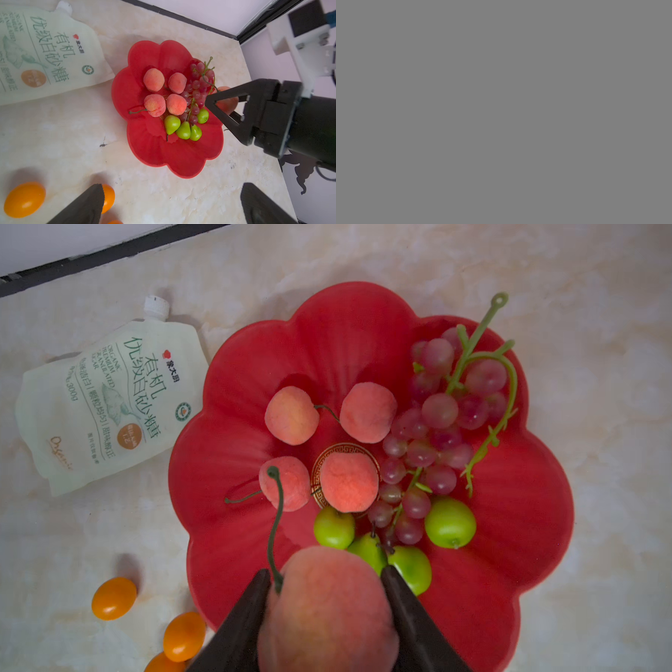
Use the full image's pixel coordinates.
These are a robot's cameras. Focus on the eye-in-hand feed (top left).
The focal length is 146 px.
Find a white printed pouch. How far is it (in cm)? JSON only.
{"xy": [23, 53], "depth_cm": 20.3}
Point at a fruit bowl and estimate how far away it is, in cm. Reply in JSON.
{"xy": [175, 157], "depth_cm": 26.5}
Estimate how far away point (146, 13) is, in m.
0.361
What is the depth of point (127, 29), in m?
0.317
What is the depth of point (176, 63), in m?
0.331
